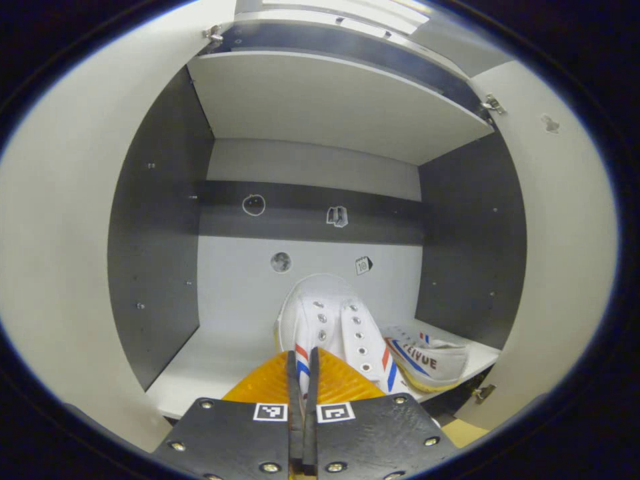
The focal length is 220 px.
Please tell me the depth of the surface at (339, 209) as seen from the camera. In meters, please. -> 0.446
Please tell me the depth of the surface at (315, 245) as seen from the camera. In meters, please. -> 0.434
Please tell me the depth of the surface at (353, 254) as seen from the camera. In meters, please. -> 0.459
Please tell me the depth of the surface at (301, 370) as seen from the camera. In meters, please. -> 0.100
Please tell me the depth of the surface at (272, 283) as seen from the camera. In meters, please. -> 0.415
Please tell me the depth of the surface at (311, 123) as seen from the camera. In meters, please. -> 0.372
